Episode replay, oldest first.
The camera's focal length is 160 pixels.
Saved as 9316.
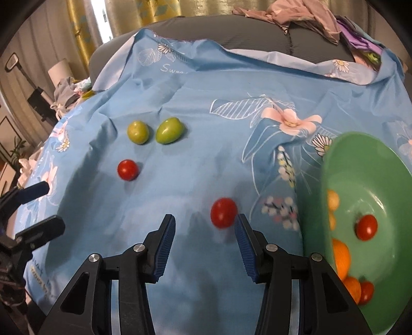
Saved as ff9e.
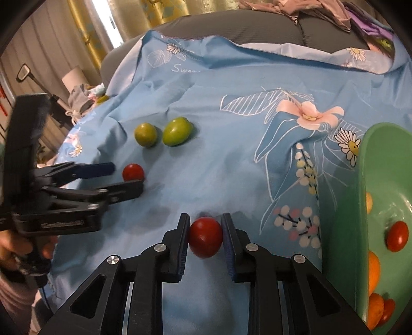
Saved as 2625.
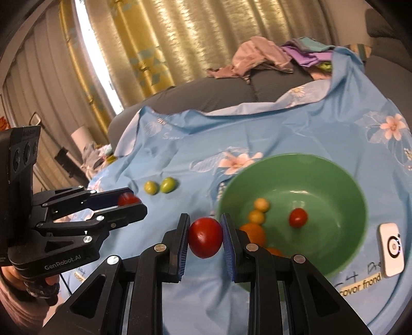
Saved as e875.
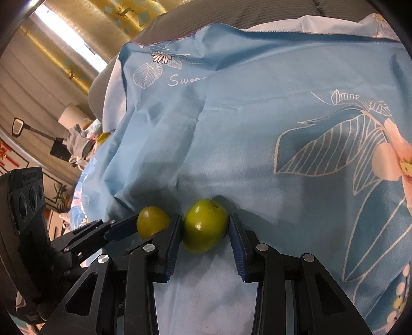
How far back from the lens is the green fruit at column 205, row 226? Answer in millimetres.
106 millimetres.
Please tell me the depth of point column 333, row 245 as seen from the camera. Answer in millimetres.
73 millimetres.
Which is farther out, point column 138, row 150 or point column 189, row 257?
Point column 138, row 150.
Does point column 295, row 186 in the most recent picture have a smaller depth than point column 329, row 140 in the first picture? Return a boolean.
True
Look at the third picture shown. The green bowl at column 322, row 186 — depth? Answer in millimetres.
208 millimetres.
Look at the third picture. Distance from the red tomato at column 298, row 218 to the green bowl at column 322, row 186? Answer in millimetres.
70 millimetres.
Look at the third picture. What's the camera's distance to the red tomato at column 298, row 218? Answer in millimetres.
202 millimetres.
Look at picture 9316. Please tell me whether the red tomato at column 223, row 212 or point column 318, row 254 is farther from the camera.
The red tomato at column 223, row 212.
